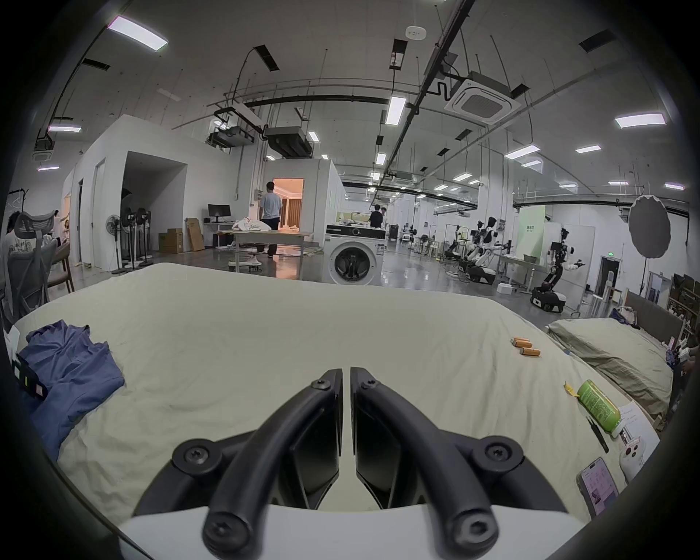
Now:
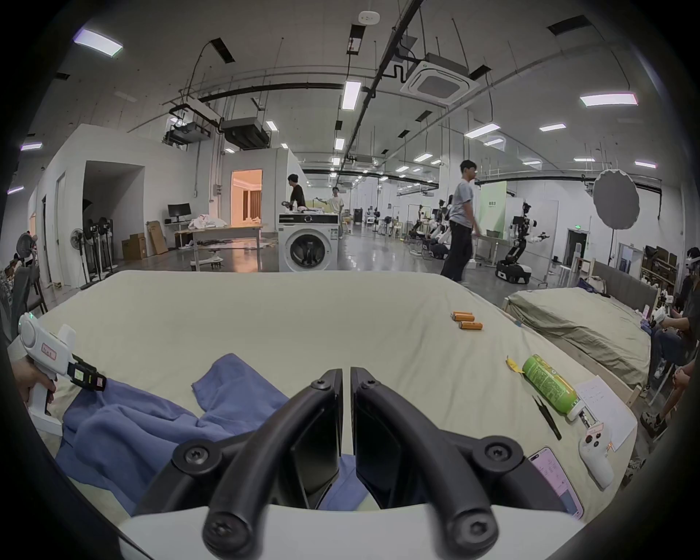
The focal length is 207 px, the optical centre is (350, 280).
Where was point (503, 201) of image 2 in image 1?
[541, 225]
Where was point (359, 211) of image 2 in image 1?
[395, 228]
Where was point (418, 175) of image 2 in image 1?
[456, 195]
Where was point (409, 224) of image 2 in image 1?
[446, 244]
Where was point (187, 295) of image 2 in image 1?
[240, 298]
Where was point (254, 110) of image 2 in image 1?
[297, 119]
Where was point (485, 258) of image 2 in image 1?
[520, 284]
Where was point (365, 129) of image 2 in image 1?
[405, 145]
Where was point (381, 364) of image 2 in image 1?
[465, 387]
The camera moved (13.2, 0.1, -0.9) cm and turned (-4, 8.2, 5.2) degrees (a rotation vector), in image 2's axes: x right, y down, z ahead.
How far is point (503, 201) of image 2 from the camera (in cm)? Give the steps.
Match in image 1: (541, 225)
Lens distortion: too large to triangulate
Estimated depth ≈ 379.8 cm
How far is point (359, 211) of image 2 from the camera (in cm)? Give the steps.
Match in image 1: (395, 228)
Lens distortion: small
Without the rotation = (395, 228) rotated by (4, -8.2, -5.2) degrees = (360, 211)
Shift in x = 360 − 359 = 1 px, too small to triangulate
Estimated depth ≈ 756.7 cm
